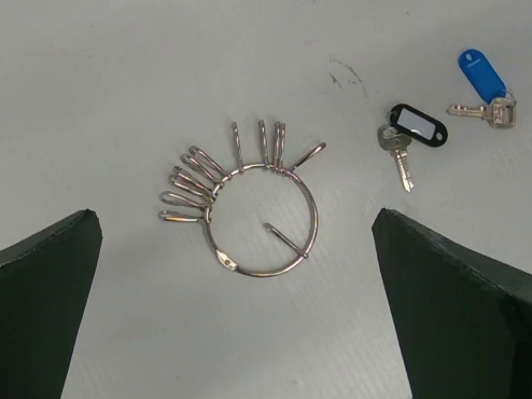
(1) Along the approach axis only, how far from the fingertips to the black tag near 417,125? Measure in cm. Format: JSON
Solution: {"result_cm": 17.0}
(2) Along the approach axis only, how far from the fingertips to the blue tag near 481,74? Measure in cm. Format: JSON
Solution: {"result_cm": 21.0}
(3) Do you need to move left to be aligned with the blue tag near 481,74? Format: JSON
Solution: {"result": false}
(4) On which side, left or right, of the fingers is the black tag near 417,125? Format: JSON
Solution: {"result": "right"}
